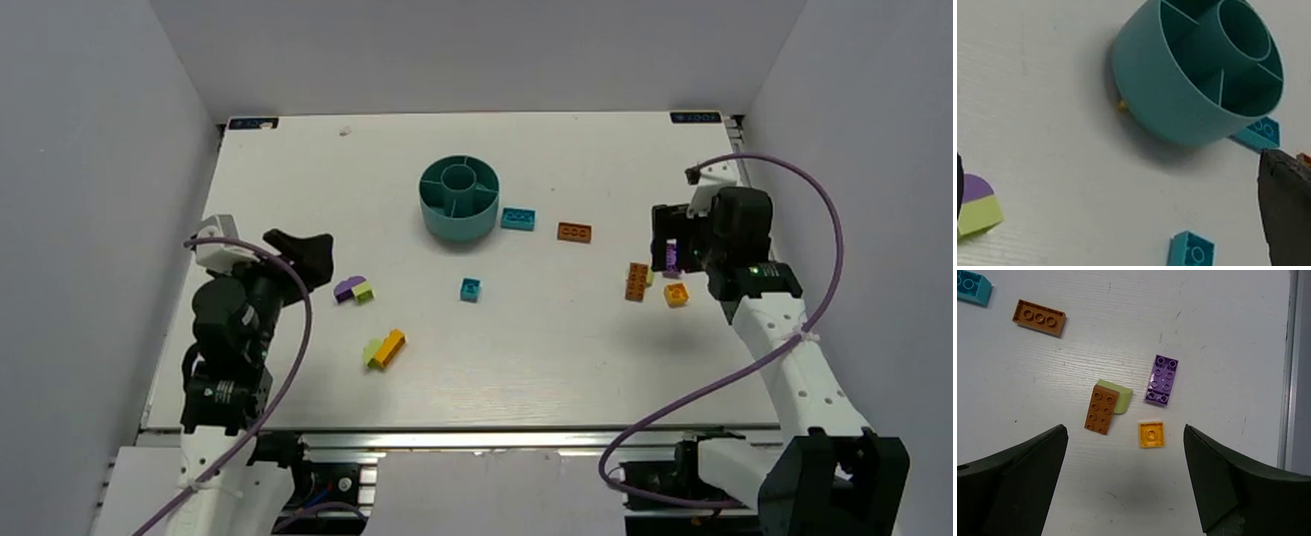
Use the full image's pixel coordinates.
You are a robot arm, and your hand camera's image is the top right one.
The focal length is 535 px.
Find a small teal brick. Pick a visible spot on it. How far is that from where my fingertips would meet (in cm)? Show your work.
Where the fingertips would meet: at (1108, 160), depth ≈ 14.9 cm
Small teal brick: at (1192, 257), depth ≈ 44.3 cm
Ahead = object depth − fingertip depth = 44.3 − 14.9 = 29.4 cm
Right of the fingertips ≈ 5.9 cm
Down from the fingertips ≈ 11.4 cm
Straight-line distance = √(ahead² + right² + down²) = √(29.4² + 5.9² + 11.4²) = 32.1 cm
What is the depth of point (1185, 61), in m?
0.467
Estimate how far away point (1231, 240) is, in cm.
50.7
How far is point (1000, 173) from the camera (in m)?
0.402
